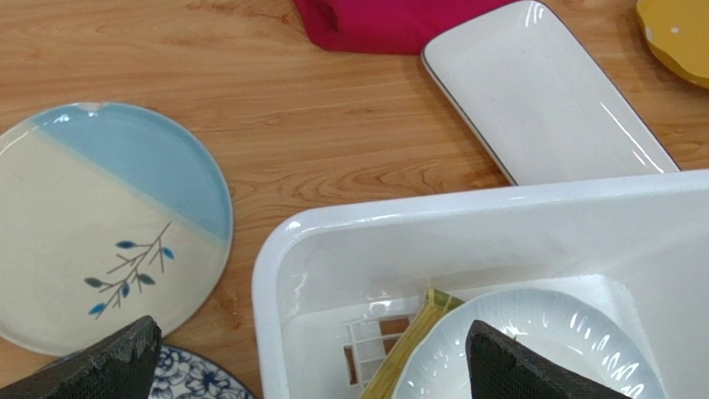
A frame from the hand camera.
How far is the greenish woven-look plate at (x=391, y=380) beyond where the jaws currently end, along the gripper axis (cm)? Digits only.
10.2

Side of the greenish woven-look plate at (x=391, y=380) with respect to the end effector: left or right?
right

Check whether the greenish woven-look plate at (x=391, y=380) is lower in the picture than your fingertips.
yes

